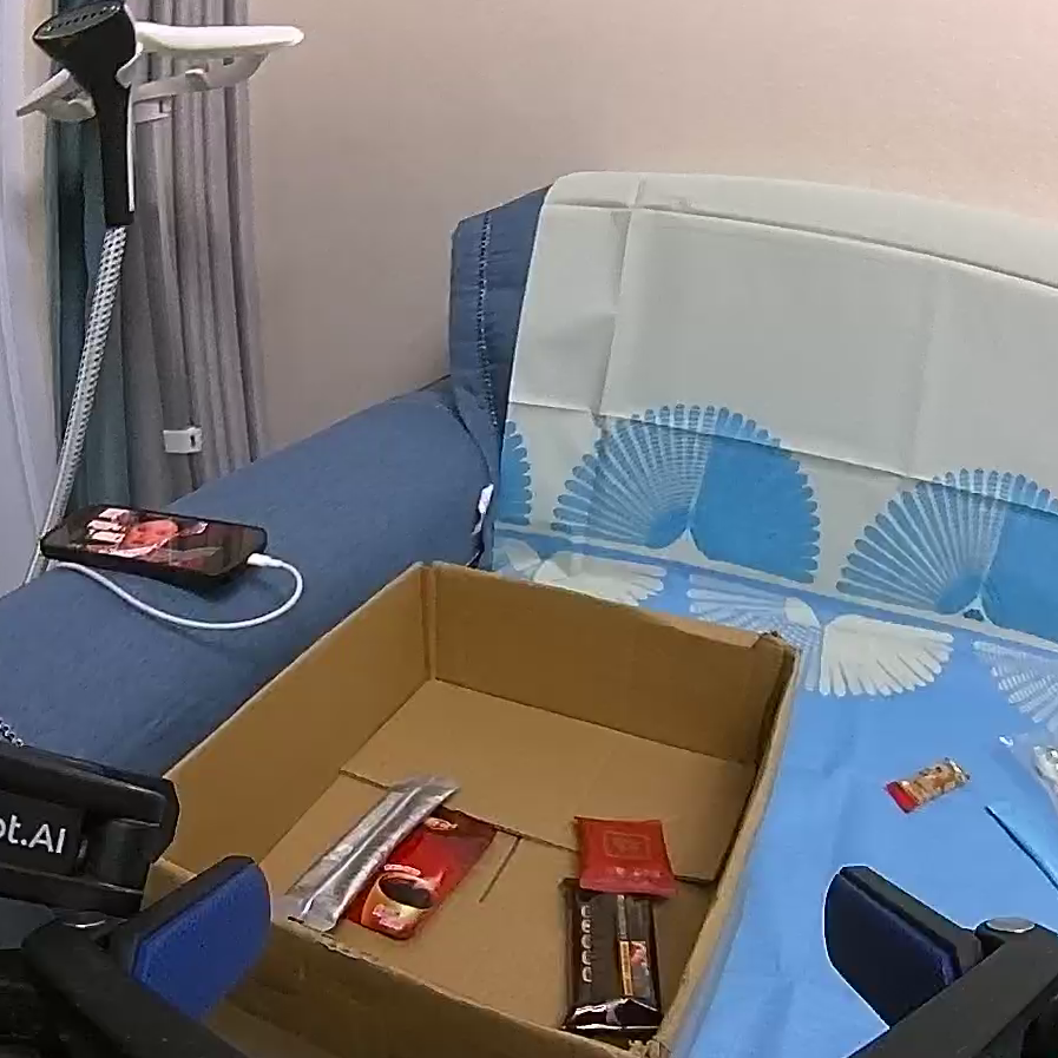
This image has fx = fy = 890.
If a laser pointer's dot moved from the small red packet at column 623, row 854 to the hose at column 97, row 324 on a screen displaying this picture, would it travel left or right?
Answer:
left
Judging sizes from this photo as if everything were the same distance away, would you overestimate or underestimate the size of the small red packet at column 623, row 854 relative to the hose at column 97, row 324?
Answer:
overestimate
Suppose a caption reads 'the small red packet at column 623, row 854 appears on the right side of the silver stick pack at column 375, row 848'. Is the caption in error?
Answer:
no
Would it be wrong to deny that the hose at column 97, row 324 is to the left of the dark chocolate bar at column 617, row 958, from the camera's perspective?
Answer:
yes
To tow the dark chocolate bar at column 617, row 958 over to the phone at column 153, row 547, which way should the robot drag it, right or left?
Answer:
left
